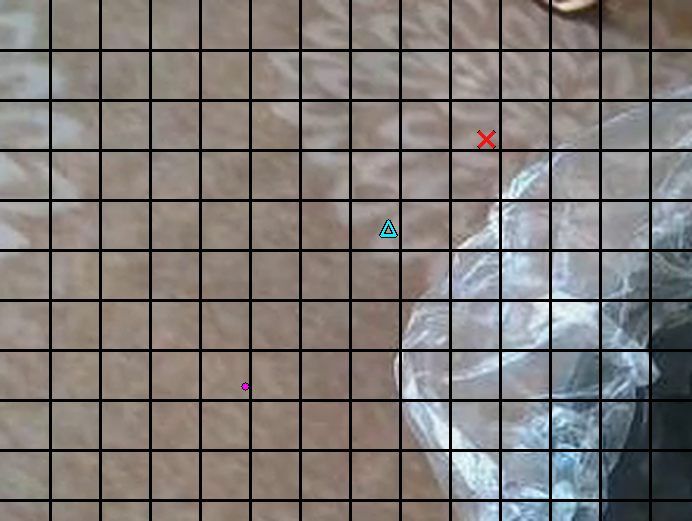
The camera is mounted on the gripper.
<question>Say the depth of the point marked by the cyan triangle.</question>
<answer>24.3 in.</answer>
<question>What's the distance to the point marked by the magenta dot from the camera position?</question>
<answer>20.4 in.</answer>
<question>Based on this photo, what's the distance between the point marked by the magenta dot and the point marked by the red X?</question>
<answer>11.3 in.</answer>
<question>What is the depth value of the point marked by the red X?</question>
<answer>27.4 in.</answer>
